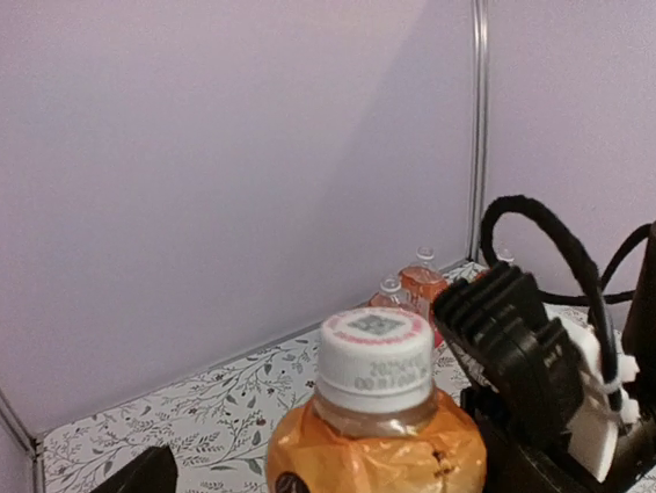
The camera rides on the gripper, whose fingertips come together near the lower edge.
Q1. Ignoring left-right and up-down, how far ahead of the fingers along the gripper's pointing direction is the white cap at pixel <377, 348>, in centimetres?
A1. Measured along the approach axis, the fingertips are short of the white cap at pixel <377, 348> by 1.1 centimetres.

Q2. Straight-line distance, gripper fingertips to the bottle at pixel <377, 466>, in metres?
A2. The bottle at pixel <377, 466> lies roughly 0.012 metres from the fingertips.

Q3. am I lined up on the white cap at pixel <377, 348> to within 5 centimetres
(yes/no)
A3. yes

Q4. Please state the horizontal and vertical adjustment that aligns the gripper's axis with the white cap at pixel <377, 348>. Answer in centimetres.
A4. Aligning the claw with the white cap at pixel <377, 348> in the gripper's own frame takes 0.9 centimetres right and 3.3 centimetres up.

